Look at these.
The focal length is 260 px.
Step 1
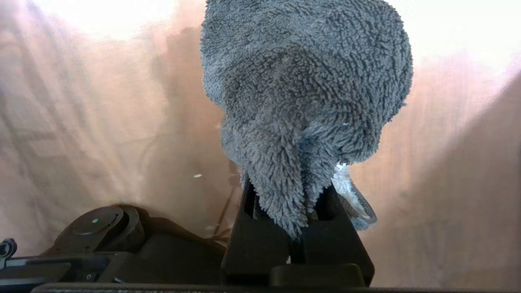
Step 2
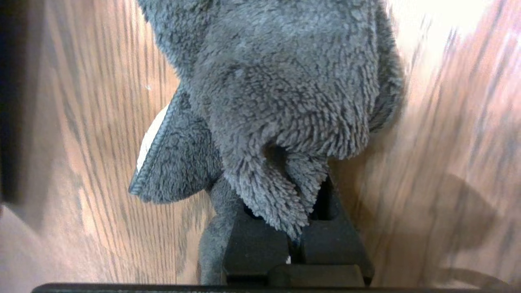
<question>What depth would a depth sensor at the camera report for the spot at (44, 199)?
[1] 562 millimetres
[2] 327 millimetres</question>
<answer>[2] 327 millimetres</answer>
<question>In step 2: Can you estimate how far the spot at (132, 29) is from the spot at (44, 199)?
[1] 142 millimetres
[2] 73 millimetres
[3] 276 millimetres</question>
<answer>[3] 276 millimetres</answer>
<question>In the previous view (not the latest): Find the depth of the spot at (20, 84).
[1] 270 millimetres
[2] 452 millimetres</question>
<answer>[2] 452 millimetres</answer>
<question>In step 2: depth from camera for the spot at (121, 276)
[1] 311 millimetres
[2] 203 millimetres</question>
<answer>[1] 311 millimetres</answer>
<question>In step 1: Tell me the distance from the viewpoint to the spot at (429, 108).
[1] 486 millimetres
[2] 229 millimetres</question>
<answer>[1] 486 millimetres</answer>
